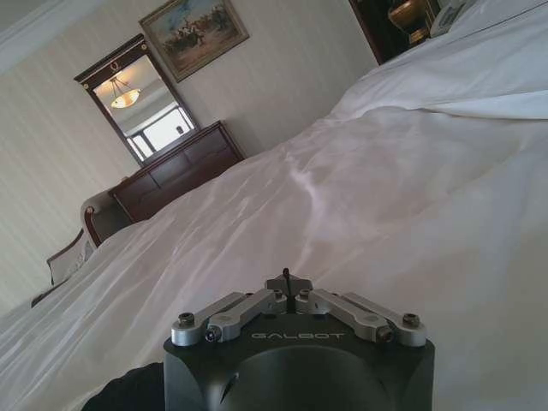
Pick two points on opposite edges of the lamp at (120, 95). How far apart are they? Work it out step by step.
Physical size ≈ 24.7 cm
Endpoints: (115, 107), (127, 83)
Apparent size = sqrt((127 - 115)^2 + (107 - 83)^2) = 27 px
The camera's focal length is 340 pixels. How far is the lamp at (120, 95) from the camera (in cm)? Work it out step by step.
Depth = focal length * physical size / apparent size = 340 * 24.7 / 27 = 311.0 cm
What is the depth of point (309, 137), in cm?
112.2
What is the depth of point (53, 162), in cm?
323.1
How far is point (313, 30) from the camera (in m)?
3.09
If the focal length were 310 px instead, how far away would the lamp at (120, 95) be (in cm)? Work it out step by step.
Depth = focal length * physical size / apparent size = 310 * 24.7 / 27 = 283.6 cm
